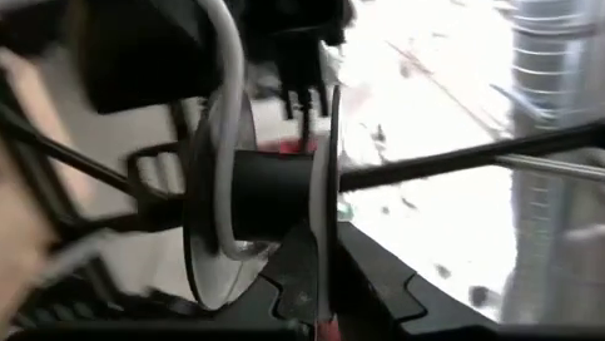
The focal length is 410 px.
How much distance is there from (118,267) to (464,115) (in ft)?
12.560

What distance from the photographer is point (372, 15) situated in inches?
203.22

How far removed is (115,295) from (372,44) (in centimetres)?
489.3

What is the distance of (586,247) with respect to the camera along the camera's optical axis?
235.0cm

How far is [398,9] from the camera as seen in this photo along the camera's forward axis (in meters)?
4.958

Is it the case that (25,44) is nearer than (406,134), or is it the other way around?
(25,44)

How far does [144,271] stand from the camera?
3.312 feet

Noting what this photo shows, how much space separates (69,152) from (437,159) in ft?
2.093

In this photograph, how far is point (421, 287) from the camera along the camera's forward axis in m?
0.068

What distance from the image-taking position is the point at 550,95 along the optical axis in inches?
99.99

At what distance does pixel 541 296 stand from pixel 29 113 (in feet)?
11.549

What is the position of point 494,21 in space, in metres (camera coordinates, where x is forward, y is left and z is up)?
(3.364, -1.557, 1.210)

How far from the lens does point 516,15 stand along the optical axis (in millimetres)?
2598

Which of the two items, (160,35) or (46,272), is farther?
(46,272)

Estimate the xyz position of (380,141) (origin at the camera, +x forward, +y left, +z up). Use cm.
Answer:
(529.4, -99.1, 37.9)

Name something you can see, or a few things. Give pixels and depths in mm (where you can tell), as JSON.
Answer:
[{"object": "disc", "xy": [325, 265]}, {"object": "white cable", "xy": [229, 79]}, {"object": "spool", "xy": [267, 191], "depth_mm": 123}]

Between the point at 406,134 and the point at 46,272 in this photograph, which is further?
the point at 406,134

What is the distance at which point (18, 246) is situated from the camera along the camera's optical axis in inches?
24.78
